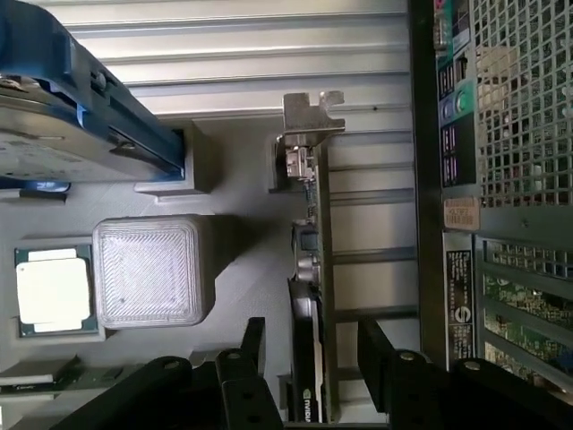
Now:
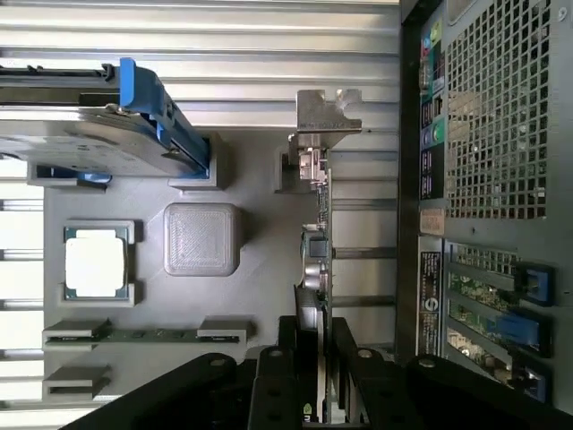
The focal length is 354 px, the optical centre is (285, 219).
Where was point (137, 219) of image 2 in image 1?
hidden
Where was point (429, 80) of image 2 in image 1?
[446, 38]
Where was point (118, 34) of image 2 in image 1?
[66, 12]
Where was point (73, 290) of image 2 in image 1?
[31, 325]
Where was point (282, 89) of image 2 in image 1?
[267, 65]
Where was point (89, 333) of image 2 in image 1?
[50, 378]
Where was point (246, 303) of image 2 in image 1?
[241, 325]
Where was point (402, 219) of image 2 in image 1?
[423, 213]
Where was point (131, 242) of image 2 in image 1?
hidden
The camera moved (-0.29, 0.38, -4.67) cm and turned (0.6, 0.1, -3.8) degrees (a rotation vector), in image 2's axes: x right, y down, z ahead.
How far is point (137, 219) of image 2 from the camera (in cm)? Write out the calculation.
Match in image 1: hidden, so can't triangulate
Estimated depth ≈ 27.0 cm
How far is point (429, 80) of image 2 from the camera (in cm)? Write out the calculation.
Match in image 1: (446, 38)
Lens distortion: small
With the camera's turn undone = (446, 38) rotated by (-0.6, -0.1, 3.8) degrees = (456, 54)
Disparity in x = 456 - 429 = 27 px
Pixels from centre = 456 - 285 = 171 px
Depth = (focal length · move right - pixels from centre · move ahead) / disparity = (354 · (-0.29) - 171 · (-4.67)) / 27 = (-102.66 - (-798.57)) / 27 = 695.91 / 27 = 25.8 cm
